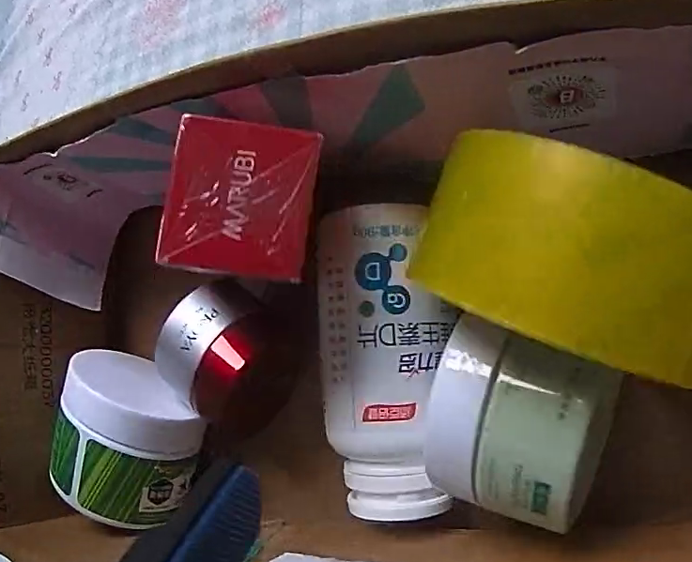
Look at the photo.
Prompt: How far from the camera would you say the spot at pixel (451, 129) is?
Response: 6.6 in

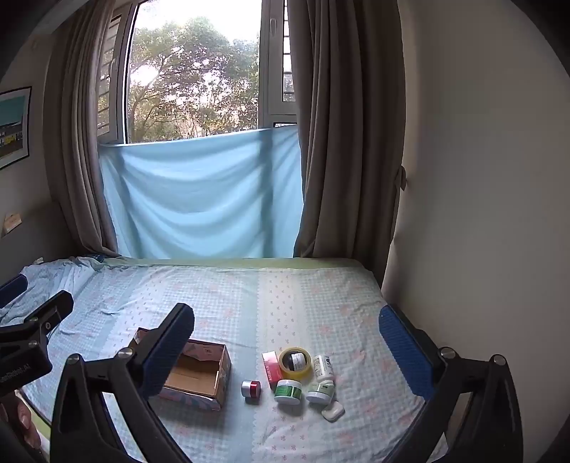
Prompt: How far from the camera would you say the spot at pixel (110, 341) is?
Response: 22.1 in

